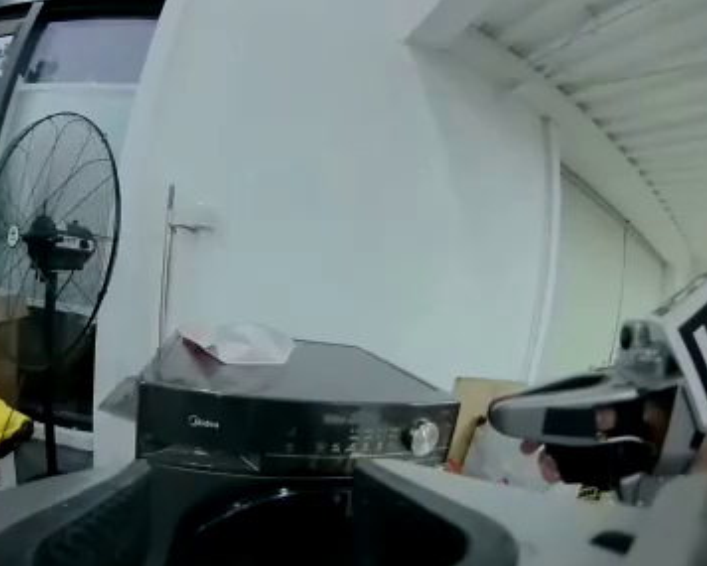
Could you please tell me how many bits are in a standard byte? Eight bits
please estimate depth for the surface at (229, 463)
A rough figure will do. Tell me briefly. The depth of the surface at (229, 463) is 38 cm.
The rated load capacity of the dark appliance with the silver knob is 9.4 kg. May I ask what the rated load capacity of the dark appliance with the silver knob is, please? Its rated load capacity is 9.4 kg.
How much distance separates the camera from the control panel at (288, 439)? A rough figure will do. Use a full sentence. Judging by eye, the control panel at (288, 439) is 42 cm from the camera.
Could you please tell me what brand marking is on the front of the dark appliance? The front of the appliance is marked with the word "Midea".
Please determine how far apart the surface at (126, 439) and the control panel at (288, 439) are. A rough figure will do. Use a full sentence. The estimated distance from the control panel at (288, 439) to the surface at (126, 439) is 99 cm.
Depth order question: does the surface at (227, 102) come after the surface at (126, 439) going away from the camera? Yes
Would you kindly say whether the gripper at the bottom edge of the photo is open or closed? The gripper is open, with its two jaws spread apart.
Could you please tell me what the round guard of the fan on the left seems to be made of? The fan's guard seems to be made of metal wire.
